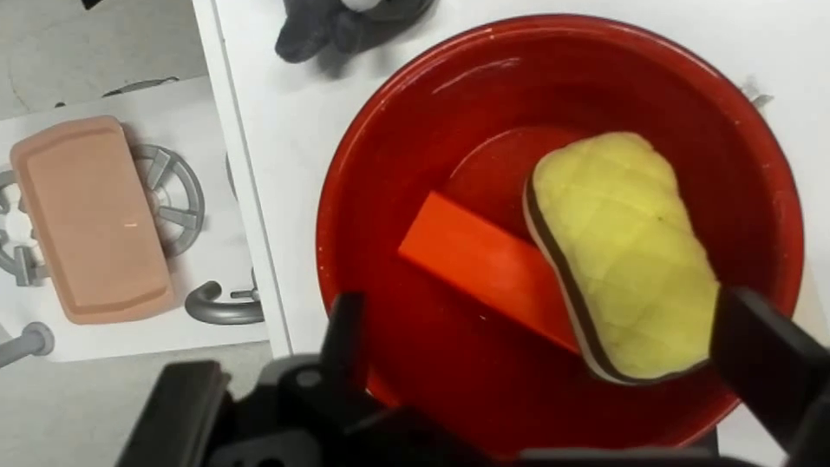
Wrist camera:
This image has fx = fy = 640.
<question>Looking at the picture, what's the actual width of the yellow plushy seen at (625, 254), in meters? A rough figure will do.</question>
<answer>0.05 meters or so.</answer>
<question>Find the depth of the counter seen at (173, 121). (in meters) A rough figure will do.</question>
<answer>0.70 meters from the camera.</answer>
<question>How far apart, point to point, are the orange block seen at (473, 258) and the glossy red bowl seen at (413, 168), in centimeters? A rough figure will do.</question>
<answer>Just about 4 centimeters.</answer>
